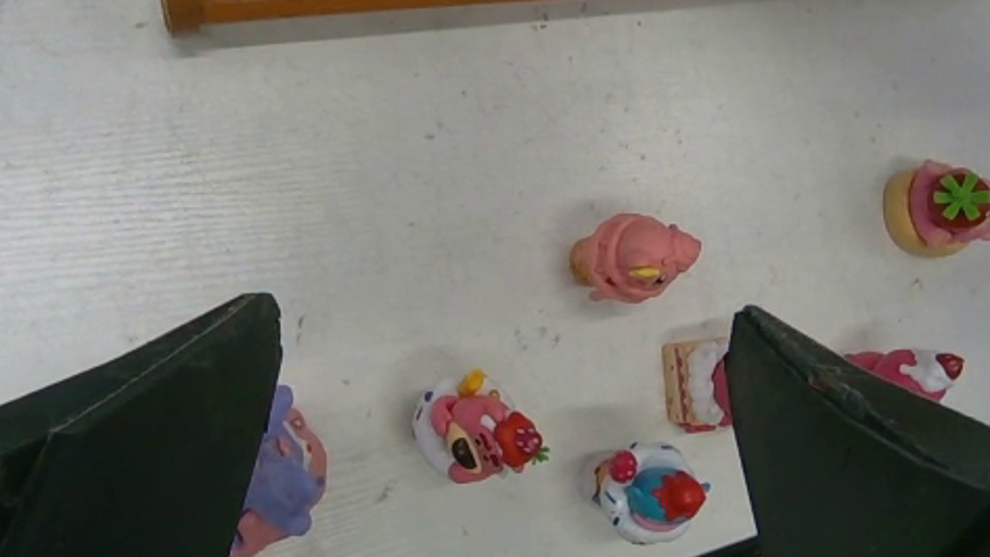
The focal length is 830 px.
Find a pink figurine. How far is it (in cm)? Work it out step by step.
Location: (637, 256)
Edges: (592, 289), (672, 225)
Span in the image = sqrt((672 - 592)^2 + (289 - 225)^2) = 102 px
Physical span ≈ 4.4 cm
Distance from the camera = focal length * physical span / span in the image = 830 * 4.4 / 102 = 35.8 cm
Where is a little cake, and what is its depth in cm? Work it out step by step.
Location: (942, 206)
Edges: (925, 162), (958, 250)
Span in the image = sqrt((958 - 925)^2 + (250 - 162)^2) = 94 px
Physical span ≈ 5.2 cm
Distance from the camera = focal length * physical span / span in the image = 830 * 5.2 / 94 = 45.9 cm
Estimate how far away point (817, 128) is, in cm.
45.5
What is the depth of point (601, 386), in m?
0.384
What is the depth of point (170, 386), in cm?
10.5
